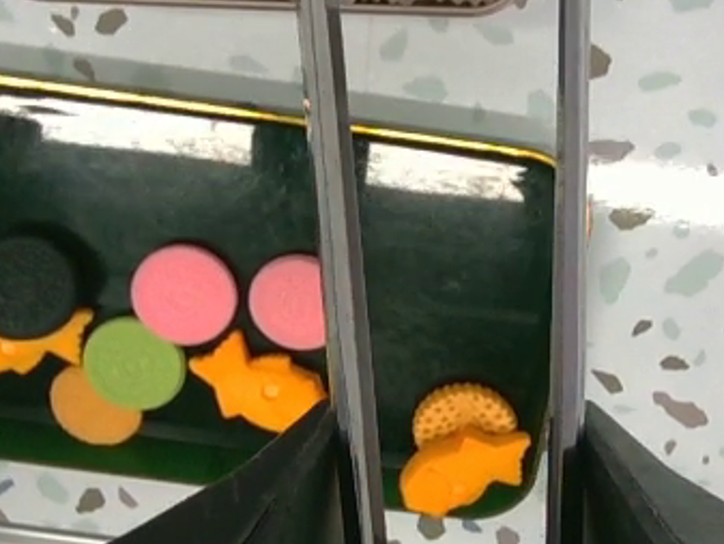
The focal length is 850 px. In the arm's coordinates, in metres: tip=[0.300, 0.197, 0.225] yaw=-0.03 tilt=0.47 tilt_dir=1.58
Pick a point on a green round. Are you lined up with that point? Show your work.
Green round: pixel (136, 370)
Where the gripper would land: (475, 153)
Error right in the image ≈ -0.152 m
Error up in the image ≈ -0.096 m
Image right, in the arm's axes = (cos(yaw), sin(yaw)) = (cos(-0.03), sin(-0.03)) = (1.000, -0.030)
Image up, in the arm's axes = (-sin(yaw), cos(yaw)) = (0.030, 1.000)
Move = error right · image right + error up · image up = -0.152 · (1.000, -0.030) + (-0.096) · (0.030, 1.000) = (-0.155, -0.091) m
New position = tip + move = (0.300, 0.197) + (-0.155, -0.091) = (0.145, 0.106) m
Distance to move = √((-0.155)² + (-0.091)²) = 0.180 m
Lined up (within 0.02 m)? 0.180 ≥ 0.02, so no
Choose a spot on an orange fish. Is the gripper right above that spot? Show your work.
Orange fish: pixel (265, 390)
Where the gripper would land: (475, 153)
Error right in the image ≈ -0.095 m
Error up in the image ≈ -0.104 m
Image right, in the arm's axes = (cos(yaw), sin(yaw)) = (cos(-0.03), sin(-0.03)) = (1.000, -0.030)
Image up, in the arm's axes = (-sin(yaw), cos(yaw)) = (0.030, 1.000)
Move = error right · image right + error up · image up = -0.095 · (1.000, -0.030) + (-0.104) · (0.030, 1.000) = (-0.098, -0.101) m
New position = tip + move = (0.300, 0.197) + (-0.098, -0.101) = (0.202, 0.096) m
Distance to move = √((-0.098)² + (-0.101)²) = 0.141 m
Lined up (within 0.02 m)? 0.141 ≥ 0.02, so no
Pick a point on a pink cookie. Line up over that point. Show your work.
Pink cookie: pixel (183, 293)
Where the gripper would land: (475, 153)
Error right in the image ≈ -0.125 m
Error up in the image ≈ -0.058 m
Image right, in the arm's axes = (cos(yaw), sin(yaw)) = (cos(-0.03), sin(-0.03)) = (1.000, -0.030)
Image up, in the arm's axes = (-sin(yaw), cos(yaw)) = (0.030, 1.000)
Move = error right · image right + error up · image up = -0.125 · (1.000, -0.030) + (-0.058) · (0.030, 1.000) = (-0.127, -0.054) m
New position = tip + move = (0.300, 0.197) + (-0.127, -0.054) = (0.173, 0.143) m
Distance to move = √((-0.127)² + (-0.054)²) = 0.138 m
Lined up to begin with (within 0.02 m)? 0.138 ≥ 0.02, so no
